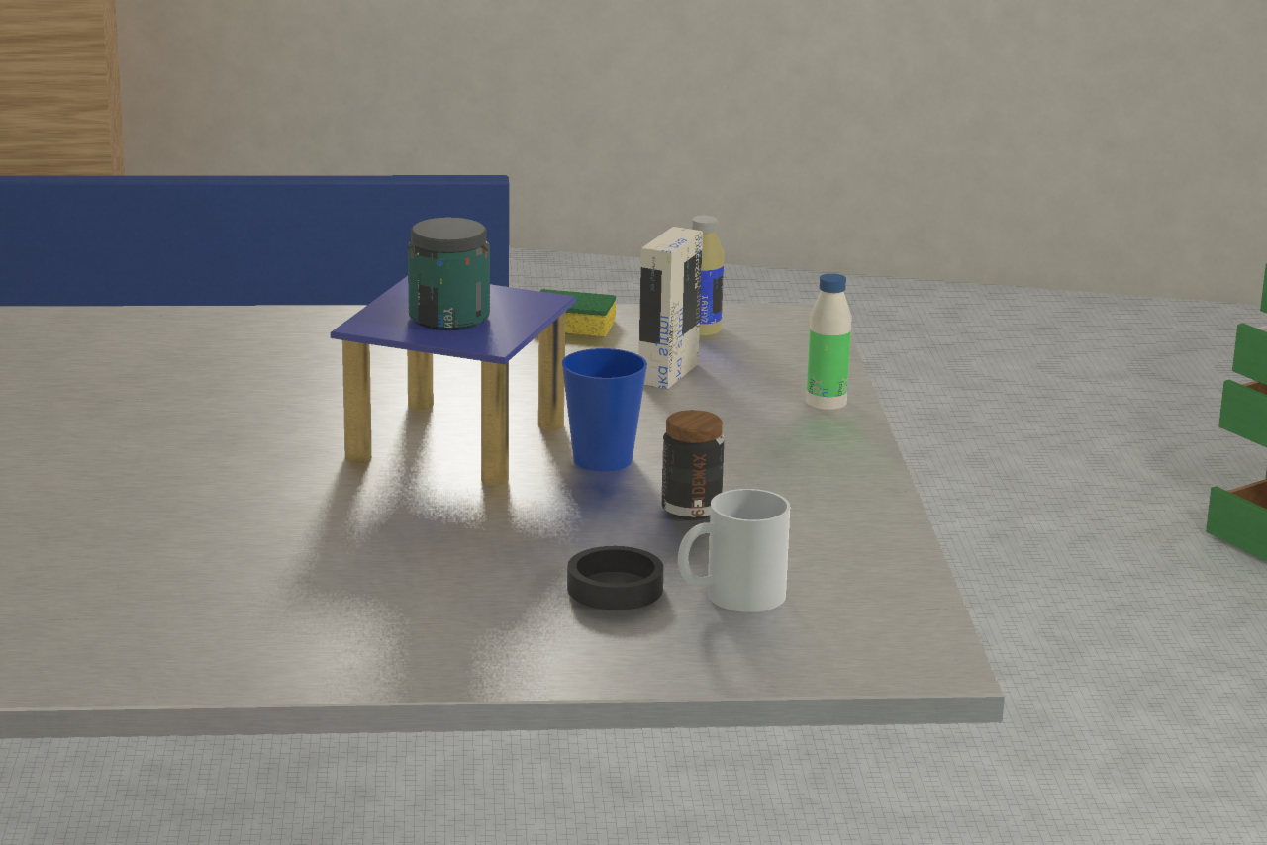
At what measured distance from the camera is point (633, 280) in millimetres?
5220

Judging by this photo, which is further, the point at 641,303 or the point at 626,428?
the point at 641,303

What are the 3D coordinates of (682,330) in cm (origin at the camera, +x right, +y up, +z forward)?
(5.7, 10.7, 301.1)

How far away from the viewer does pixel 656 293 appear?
2964 mm

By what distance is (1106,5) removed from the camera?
499.5 centimetres

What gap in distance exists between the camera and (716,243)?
313.9 centimetres

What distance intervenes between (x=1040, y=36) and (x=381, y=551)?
2814mm

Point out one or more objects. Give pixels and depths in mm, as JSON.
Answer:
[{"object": "jar", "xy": [692, 463], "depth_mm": 2635}]

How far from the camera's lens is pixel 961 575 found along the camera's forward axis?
3.978 metres

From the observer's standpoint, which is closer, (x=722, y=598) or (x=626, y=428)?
(x=722, y=598)

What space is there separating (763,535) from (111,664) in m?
0.614

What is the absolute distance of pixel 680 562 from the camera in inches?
96.70

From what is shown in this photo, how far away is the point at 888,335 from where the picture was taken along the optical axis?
4.953 meters

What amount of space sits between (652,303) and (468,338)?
324mm

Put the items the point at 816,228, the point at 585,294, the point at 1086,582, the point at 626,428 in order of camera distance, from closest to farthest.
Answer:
the point at 626,428
the point at 585,294
the point at 1086,582
the point at 816,228

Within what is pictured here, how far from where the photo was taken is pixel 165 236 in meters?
4.368

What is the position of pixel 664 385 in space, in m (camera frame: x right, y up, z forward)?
(0.036, 0.043, 3.001)

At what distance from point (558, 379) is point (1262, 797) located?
1.172m
